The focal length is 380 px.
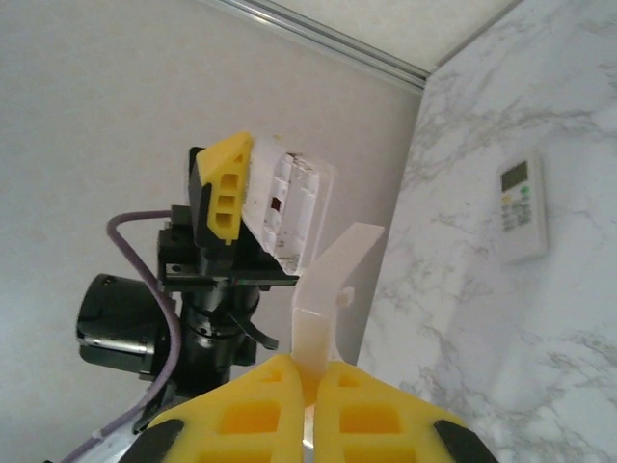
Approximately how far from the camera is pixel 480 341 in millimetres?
437

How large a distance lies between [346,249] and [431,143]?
2.182ft

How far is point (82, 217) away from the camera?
66.4cm

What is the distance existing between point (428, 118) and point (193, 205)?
0.623 metres

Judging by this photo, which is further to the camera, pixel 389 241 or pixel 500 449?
pixel 389 241

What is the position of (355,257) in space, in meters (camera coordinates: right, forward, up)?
(0.011, 0.089, -0.005)

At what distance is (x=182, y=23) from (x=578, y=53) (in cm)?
66.0

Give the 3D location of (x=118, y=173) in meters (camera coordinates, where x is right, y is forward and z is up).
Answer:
(-0.344, 0.683, 0.111)

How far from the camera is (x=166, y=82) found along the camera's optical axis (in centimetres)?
71.4

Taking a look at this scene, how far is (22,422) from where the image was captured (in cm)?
62.5

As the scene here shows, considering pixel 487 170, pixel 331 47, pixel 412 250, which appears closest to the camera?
pixel 487 170

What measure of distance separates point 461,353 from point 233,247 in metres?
0.354

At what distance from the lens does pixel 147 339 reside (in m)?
0.283

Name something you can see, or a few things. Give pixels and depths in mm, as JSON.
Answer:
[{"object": "table", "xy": [463, 319], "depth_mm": 477}, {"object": "remote", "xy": [290, 206], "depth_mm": 171}]

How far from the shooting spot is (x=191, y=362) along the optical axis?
0.301m

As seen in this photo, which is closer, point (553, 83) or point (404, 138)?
point (553, 83)

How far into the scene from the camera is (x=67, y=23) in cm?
67.7

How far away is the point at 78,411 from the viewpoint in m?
0.647
